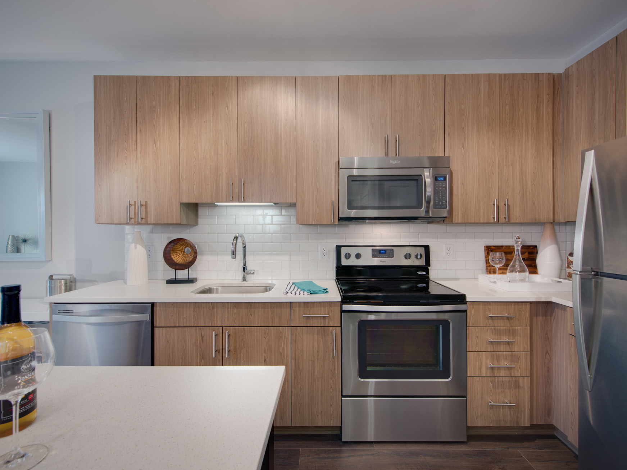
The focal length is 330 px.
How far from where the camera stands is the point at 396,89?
2.29 meters

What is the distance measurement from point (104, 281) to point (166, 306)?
1.08 meters

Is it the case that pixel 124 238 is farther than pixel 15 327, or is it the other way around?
pixel 124 238

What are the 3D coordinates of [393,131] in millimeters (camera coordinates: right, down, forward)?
(566, -736, 2303)

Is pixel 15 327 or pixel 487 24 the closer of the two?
pixel 15 327

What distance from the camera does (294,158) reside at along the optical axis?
7.65 ft

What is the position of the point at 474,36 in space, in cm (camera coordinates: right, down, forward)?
(114, -141, 229)

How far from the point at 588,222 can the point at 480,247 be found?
1.38 m

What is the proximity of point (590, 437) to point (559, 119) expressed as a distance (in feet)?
6.52

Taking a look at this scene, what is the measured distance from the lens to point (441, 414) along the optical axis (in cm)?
194

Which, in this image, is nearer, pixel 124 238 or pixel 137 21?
pixel 137 21

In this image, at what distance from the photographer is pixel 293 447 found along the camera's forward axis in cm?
196

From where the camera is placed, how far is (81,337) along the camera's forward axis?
203cm

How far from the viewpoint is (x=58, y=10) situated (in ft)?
6.80

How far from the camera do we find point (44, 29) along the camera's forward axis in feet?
7.51

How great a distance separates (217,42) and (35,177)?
186cm

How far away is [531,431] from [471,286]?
940 millimetres

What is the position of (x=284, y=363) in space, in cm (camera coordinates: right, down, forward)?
(-17, 78, 200)

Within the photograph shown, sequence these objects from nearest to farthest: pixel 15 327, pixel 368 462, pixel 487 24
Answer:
pixel 15 327, pixel 368 462, pixel 487 24

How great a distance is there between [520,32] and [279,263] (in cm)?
240

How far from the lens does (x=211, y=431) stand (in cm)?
65

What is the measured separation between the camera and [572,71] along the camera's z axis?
2.15 m

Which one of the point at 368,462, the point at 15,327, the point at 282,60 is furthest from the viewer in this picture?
the point at 282,60
